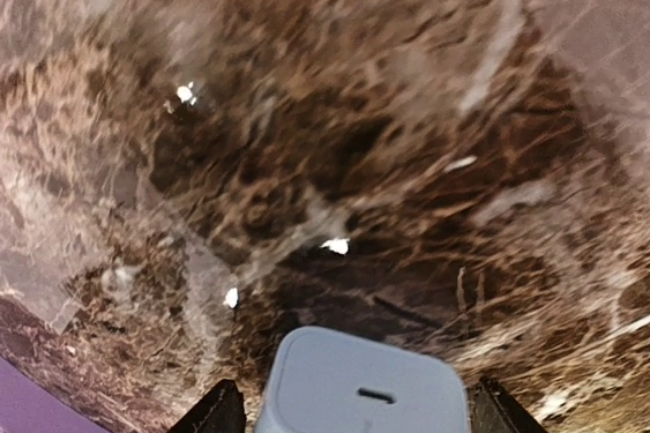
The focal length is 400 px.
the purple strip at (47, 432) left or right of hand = left
